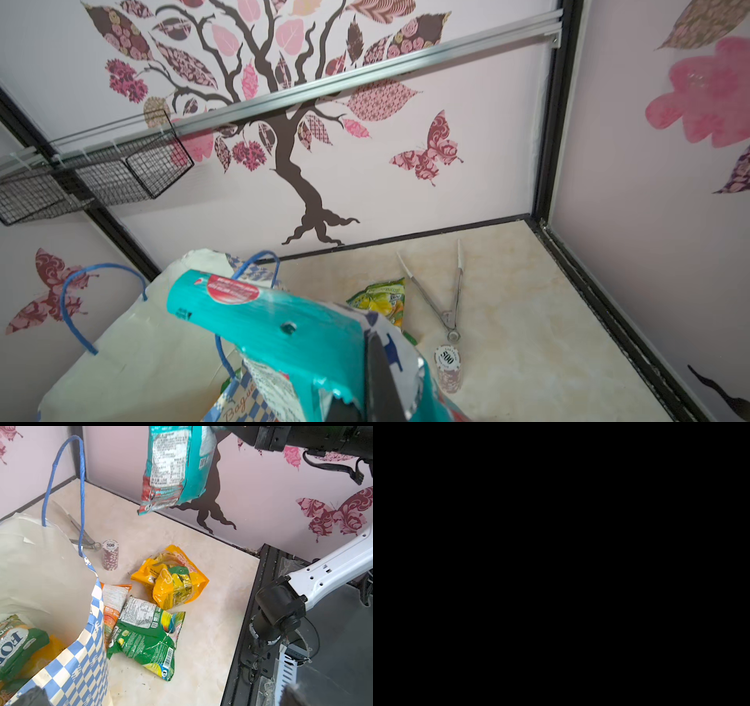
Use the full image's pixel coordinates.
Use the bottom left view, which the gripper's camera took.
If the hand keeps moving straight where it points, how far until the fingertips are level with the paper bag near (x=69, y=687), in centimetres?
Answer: 9.1 cm
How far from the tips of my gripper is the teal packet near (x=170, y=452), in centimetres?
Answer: 26.9 cm
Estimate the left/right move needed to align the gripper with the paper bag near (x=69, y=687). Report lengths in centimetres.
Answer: left 8.4 cm
